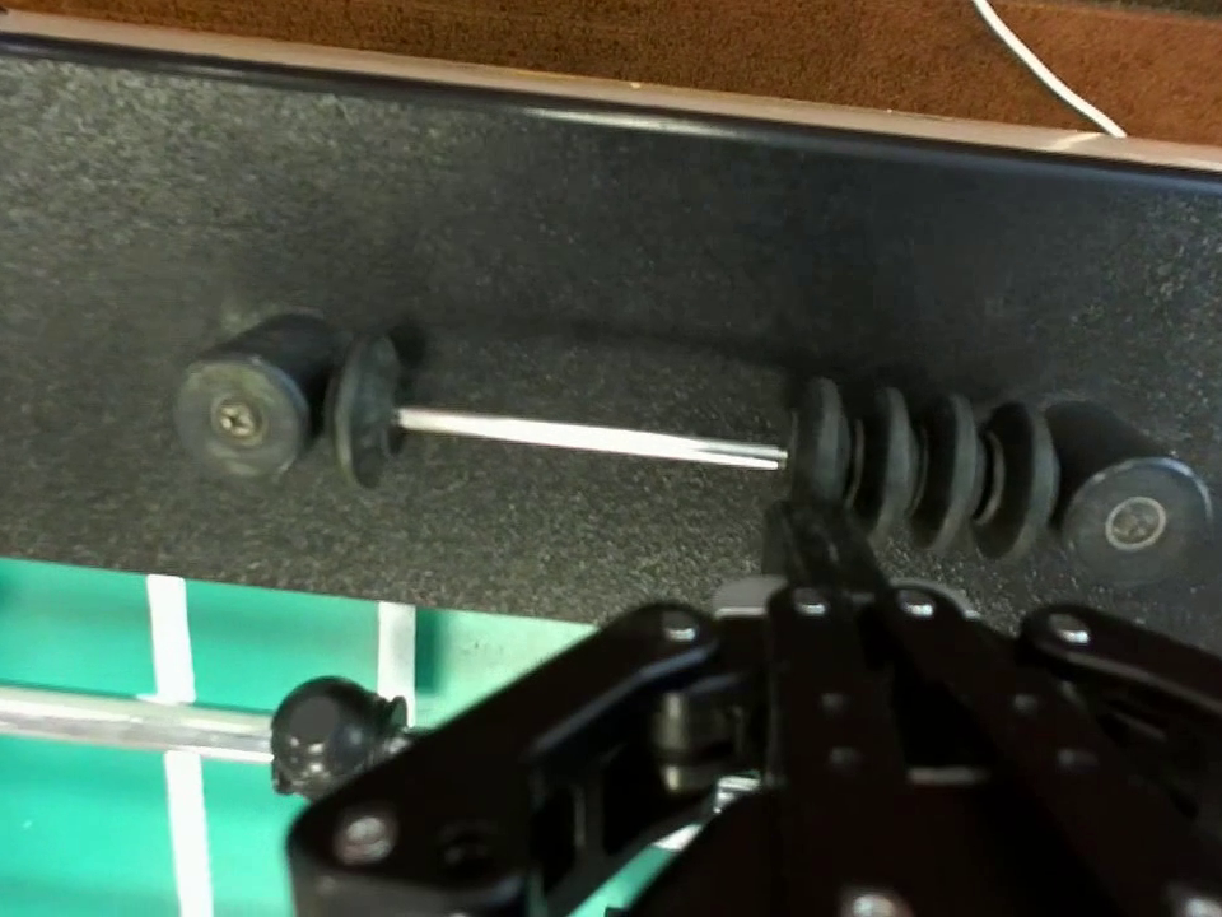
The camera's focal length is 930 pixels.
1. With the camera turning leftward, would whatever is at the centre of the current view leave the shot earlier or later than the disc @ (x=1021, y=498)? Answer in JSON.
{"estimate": "later"}
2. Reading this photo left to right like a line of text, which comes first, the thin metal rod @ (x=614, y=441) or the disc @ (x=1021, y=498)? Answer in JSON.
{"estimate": "the thin metal rod"}
